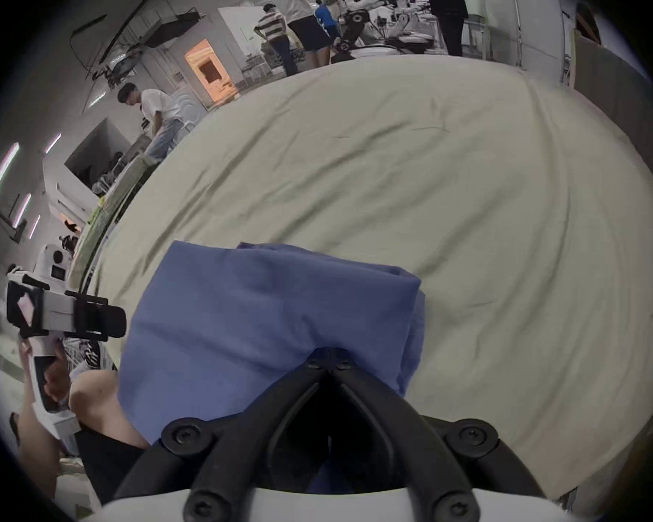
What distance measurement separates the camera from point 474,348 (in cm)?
9.3

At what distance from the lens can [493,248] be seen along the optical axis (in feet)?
0.378

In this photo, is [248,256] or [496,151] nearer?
[248,256]

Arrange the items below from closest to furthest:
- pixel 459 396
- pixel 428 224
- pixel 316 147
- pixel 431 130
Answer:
1. pixel 459 396
2. pixel 428 224
3. pixel 431 130
4. pixel 316 147

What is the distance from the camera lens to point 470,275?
113 millimetres

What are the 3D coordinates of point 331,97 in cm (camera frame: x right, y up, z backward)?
(0.8, 32.7, -33.5)

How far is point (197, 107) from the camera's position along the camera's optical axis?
1.858 m

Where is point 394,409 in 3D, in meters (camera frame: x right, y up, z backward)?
(0.024, -0.053, -0.060)

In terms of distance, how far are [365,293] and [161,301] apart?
0.161 metres

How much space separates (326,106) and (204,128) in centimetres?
65.9

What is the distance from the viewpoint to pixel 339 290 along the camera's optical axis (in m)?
0.110

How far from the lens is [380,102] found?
0.267 m

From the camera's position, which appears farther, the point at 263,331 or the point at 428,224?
the point at 428,224

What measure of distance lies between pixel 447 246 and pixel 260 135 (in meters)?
0.362

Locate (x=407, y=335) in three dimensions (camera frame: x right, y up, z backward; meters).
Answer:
(0.042, -0.039, -0.100)

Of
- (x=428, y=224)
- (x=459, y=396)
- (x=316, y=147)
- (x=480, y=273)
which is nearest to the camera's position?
(x=459, y=396)

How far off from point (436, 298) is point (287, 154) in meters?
0.245

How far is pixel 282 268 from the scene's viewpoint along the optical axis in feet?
0.400

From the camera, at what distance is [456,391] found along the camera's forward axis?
8.5 cm

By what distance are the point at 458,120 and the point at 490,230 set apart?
18.4cm

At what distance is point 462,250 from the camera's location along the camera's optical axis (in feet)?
0.403

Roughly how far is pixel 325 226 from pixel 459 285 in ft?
0.363

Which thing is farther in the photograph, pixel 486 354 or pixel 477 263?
pixel 477 263
